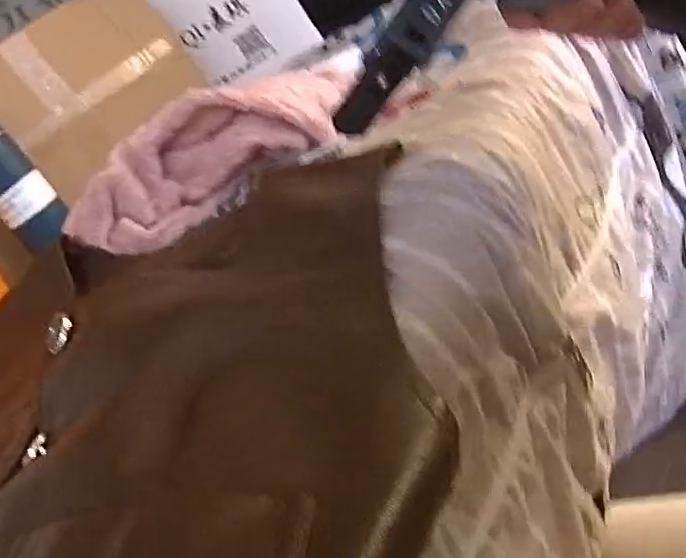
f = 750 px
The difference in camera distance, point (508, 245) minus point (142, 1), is -63.9 centimetres.
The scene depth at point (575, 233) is 42.9 centimetres.
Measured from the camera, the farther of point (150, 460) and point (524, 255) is point (524, 255).
